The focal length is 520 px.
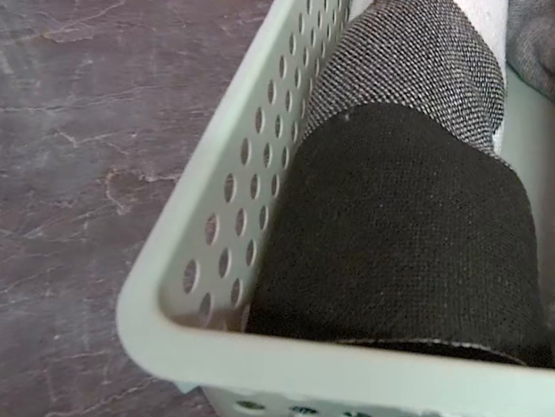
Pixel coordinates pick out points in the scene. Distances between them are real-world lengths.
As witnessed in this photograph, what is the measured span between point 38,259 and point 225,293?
11.5 centimetres

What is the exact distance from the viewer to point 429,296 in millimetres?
138

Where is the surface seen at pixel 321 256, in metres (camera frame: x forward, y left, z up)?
(0.159, -0.014, -0.013)

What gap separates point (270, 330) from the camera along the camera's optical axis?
0.527 ft

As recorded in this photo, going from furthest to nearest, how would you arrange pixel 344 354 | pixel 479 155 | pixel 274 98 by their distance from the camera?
pixel 274 98 → pixel 479 155 → pixel 344 354

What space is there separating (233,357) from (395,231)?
0.058 metres

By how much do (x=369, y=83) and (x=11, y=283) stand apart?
0.518ft

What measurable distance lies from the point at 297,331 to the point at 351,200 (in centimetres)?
3.9

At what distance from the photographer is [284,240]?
173 mm

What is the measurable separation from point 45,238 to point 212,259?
0.410ft

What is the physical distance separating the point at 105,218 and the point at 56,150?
0.174 ft

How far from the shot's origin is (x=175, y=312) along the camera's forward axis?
0.138 metres

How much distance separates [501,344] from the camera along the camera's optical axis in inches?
5.16

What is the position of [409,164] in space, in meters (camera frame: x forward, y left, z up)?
(0.162, -0.042, 0.013)

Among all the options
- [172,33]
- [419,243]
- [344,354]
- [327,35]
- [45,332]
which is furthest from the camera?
[172,33]

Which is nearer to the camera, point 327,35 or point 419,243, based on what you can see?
point 419,243

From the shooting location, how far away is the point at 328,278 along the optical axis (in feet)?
0.502

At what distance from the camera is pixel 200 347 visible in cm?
12.1

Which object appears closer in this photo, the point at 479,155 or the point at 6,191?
the point at 479,155

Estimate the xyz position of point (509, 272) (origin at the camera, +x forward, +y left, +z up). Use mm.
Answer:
(144, -68, -19)

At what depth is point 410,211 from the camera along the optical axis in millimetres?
154

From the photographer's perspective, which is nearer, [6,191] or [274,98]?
[274,98]

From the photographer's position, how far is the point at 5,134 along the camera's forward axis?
0.300m
